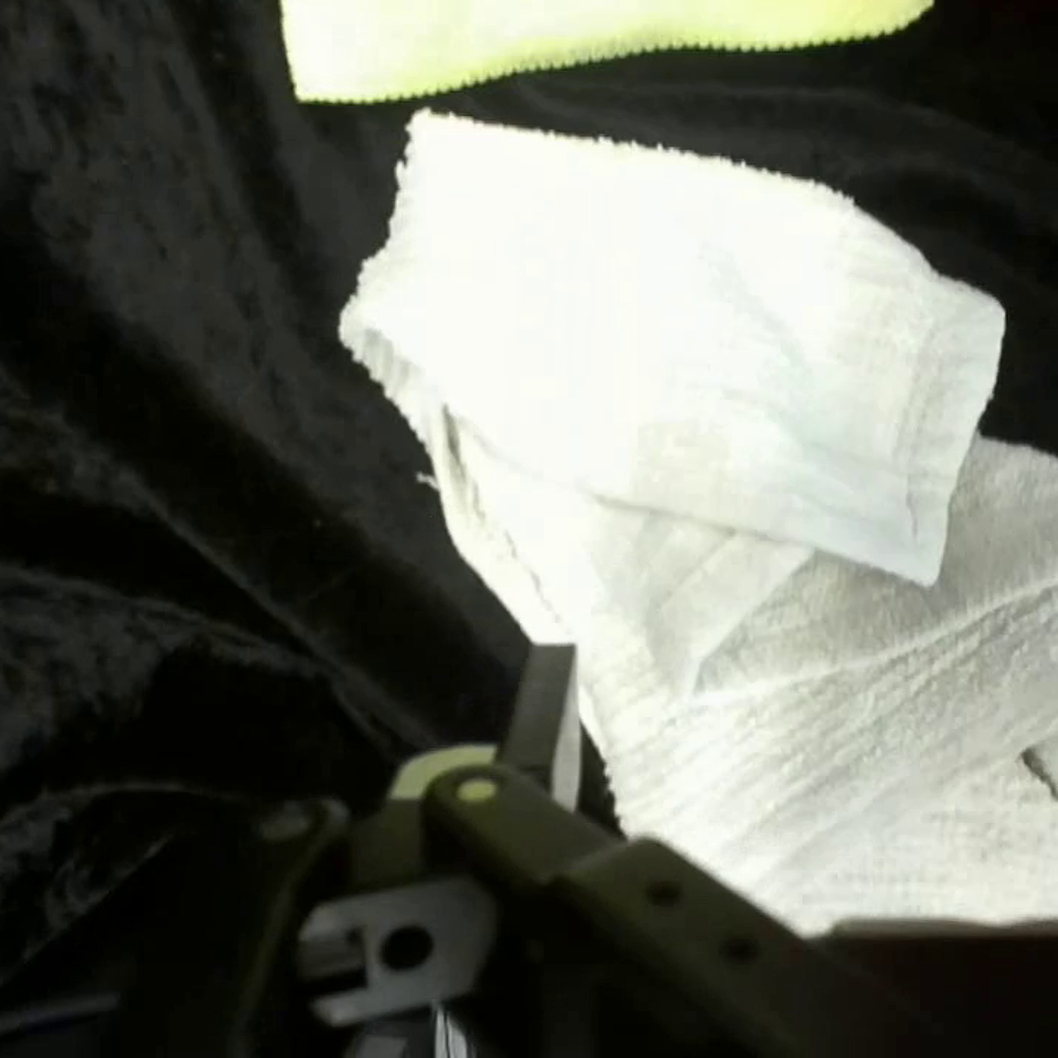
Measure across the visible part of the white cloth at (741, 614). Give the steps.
Real size: about 12.2 cm
Opposite edges: (601, 746), (994, 378)
Size in pixels = sqrt((994 - 601)^2 + (746 - 378)^2) = 538 px
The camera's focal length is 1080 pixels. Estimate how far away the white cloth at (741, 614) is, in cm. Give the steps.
Distance from the camera = focal length * real size / size in pixels = 1080 * 12.2 / 538 = 24.5 cm
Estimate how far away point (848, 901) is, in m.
0.259
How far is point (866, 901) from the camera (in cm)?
26.0
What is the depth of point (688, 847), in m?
0.250
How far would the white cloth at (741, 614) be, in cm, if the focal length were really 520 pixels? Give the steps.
Distance from the camera = focal length * real size / size in pixels = 520 * 12.2 / 538 = 11.8 cm
